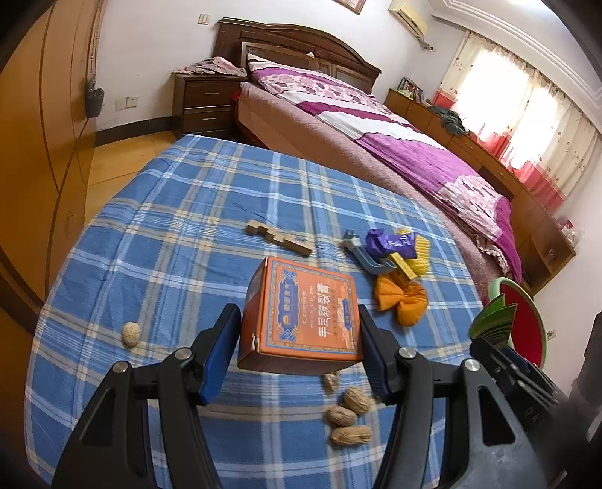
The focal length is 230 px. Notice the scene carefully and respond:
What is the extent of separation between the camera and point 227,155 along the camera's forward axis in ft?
1.138

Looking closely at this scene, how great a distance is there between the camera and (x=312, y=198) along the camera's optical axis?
1.090ft

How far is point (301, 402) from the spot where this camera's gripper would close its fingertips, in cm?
8.5

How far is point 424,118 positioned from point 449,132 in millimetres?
406

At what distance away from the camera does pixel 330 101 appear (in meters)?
1.361

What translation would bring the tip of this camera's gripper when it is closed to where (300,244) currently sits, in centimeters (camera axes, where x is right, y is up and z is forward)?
(0.3, 4.0, 11.9)

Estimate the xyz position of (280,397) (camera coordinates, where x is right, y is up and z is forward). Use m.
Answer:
(-0.014, -0.112, 0.148)

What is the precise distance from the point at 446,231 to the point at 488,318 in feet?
1.122

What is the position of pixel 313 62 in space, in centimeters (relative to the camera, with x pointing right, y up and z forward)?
(14.7, 176.2, 166.1)

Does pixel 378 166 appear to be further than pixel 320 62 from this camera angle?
No

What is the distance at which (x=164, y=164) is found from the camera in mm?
282

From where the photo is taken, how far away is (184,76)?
101.9 cm

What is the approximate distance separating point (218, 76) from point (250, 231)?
151.8cm

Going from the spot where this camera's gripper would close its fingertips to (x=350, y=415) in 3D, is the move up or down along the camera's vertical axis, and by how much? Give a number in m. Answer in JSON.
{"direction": "down", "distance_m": 0.092}

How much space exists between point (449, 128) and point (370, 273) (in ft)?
10.282

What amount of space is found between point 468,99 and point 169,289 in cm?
380.7

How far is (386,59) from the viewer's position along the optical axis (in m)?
2.145

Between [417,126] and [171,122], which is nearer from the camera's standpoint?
[171,122]

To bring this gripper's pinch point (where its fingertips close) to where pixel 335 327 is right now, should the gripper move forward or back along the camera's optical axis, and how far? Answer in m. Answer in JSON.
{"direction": "back", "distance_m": 0.036}

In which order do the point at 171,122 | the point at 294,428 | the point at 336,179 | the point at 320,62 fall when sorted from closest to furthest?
the point at 294,428
the point at 336,179
the point at 171,122
the point at 320,62

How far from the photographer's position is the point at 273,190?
31.9cm

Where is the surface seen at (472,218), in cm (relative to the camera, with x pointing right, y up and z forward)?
(63.6, 11.0, 66.6)

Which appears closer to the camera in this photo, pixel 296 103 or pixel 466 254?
pixel 466 254

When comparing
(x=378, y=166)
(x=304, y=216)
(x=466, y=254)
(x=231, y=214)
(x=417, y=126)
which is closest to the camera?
(x=231, y=214)

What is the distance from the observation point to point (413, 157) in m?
0.847

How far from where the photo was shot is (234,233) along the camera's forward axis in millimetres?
243

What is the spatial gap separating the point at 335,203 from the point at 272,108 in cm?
110.7
